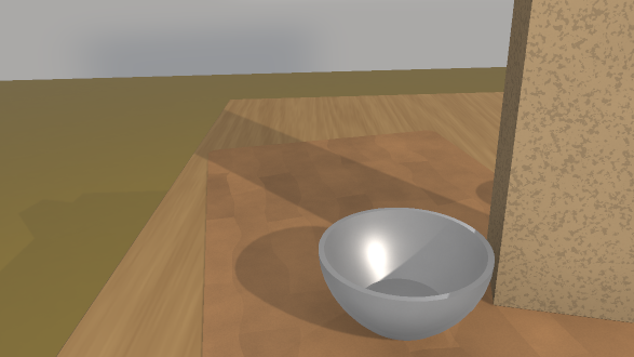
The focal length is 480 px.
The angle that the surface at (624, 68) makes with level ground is 90 deg.
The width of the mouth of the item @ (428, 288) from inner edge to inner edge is 8 cm.
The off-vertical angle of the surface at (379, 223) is 11 deg.
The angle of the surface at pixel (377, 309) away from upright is 11 deg.
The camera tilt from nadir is 67 deg.
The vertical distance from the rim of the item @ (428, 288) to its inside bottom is 4 cm.
